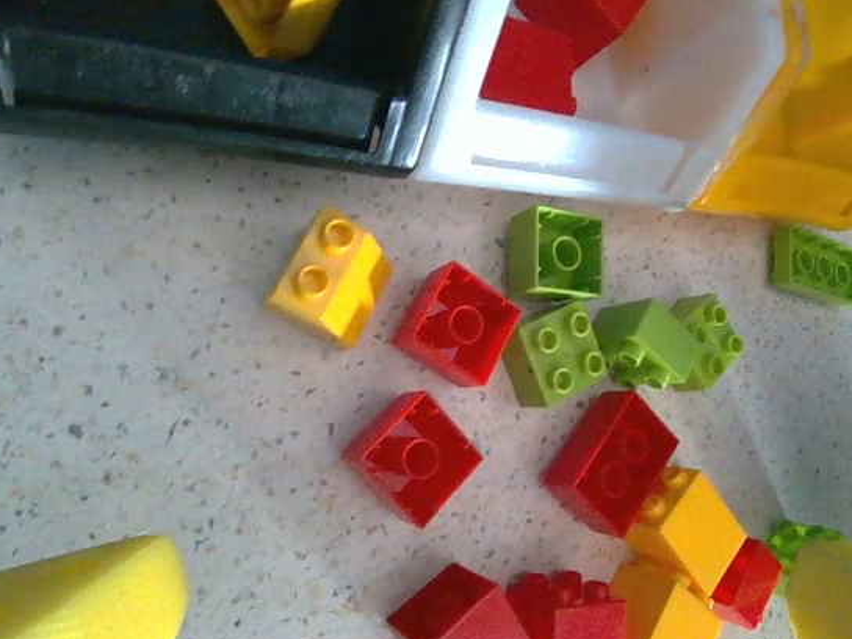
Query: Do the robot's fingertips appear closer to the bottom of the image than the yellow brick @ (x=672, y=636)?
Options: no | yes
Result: no
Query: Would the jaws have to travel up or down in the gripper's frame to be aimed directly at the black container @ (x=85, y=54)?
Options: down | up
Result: up
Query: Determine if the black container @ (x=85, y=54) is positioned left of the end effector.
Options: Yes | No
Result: Yes
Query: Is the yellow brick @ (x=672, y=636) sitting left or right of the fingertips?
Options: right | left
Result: right
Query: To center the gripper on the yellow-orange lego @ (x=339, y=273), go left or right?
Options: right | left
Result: left
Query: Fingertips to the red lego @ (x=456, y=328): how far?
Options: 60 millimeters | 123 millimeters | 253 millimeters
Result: 123 millimeters
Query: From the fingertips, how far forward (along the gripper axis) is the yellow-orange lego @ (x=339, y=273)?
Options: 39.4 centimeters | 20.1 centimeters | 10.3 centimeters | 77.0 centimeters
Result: 10.3 centimeters
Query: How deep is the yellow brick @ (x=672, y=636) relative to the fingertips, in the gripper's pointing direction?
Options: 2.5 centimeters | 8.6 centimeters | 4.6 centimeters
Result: 8.6 centimeters
